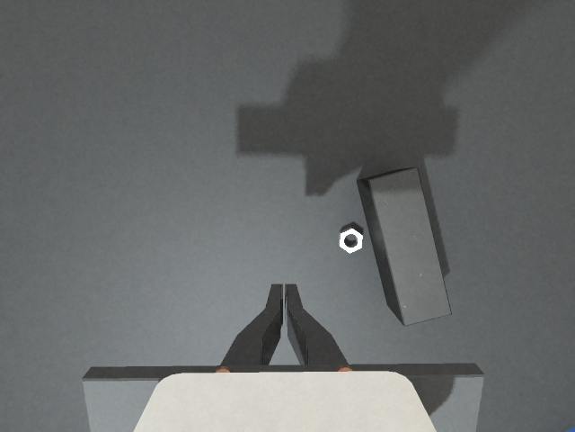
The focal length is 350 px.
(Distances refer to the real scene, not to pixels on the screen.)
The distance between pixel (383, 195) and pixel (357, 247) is 5.2 cm.
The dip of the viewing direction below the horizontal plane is 85 degrees.
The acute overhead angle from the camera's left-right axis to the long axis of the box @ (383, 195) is 75 degrees.
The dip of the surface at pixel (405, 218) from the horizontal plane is 0 degrees.
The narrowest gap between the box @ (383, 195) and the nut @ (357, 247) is 0.6 cm.
